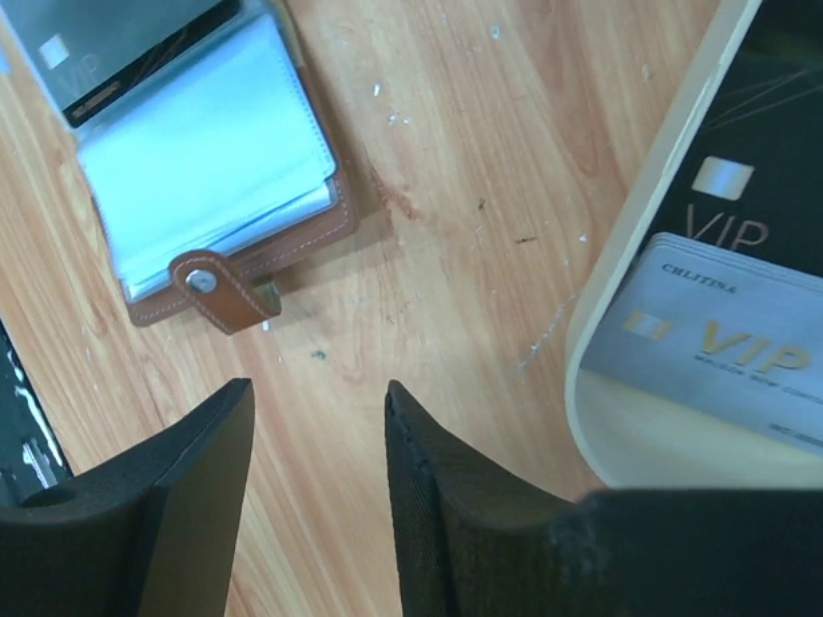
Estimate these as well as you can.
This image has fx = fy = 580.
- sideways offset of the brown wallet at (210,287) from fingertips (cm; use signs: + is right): -3.5
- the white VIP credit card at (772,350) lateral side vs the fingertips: right
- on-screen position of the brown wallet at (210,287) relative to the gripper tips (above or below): above
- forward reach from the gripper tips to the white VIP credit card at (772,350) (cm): 1.1
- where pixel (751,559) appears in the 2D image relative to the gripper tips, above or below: below
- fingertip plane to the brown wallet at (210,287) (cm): 4.6
